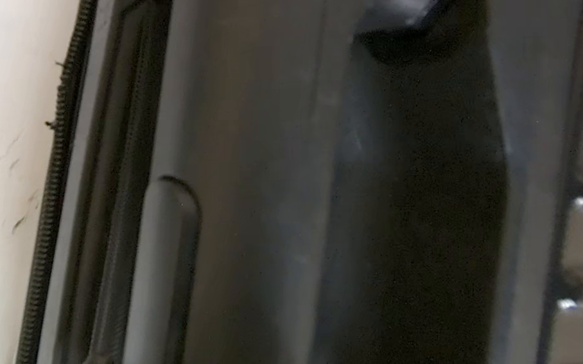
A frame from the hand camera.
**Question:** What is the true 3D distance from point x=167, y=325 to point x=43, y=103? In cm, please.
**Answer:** ~18.7 cm

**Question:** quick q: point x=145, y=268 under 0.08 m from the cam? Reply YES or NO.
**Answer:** YES

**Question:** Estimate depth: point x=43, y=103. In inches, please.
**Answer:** Depth: 8.0 in.

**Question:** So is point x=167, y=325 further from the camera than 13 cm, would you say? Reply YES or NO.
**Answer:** NO

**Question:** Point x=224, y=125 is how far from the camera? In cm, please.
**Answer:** About 6.3 cm from the camera.

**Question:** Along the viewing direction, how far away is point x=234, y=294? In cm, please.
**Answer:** Approximately 6.4 cm.

